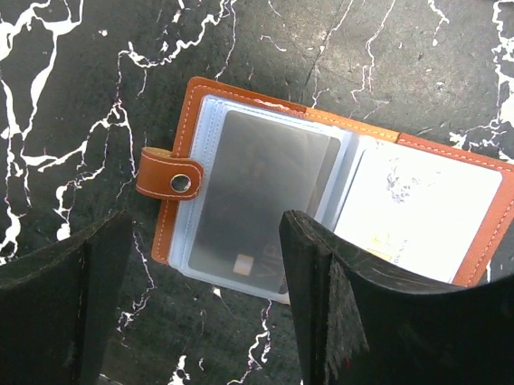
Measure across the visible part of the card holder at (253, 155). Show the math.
True size ≈ 16.7 cm
Opposite edges: (140, 162), (489, 258)
Size in pixels = √((489 − 140)² + (258 − 162)²) = 362 px
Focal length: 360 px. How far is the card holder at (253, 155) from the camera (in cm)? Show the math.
Depth = focal length × true size / size in pixels = 360 × 16.7 / 362 = 16.6 cm
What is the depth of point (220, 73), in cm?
17.2
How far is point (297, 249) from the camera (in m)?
0.122
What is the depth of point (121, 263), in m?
0.132
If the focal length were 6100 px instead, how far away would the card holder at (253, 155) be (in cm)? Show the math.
Depth = focal length × true size / size in pixels = 6100 × 16.7 / 362 = 281.4 cm
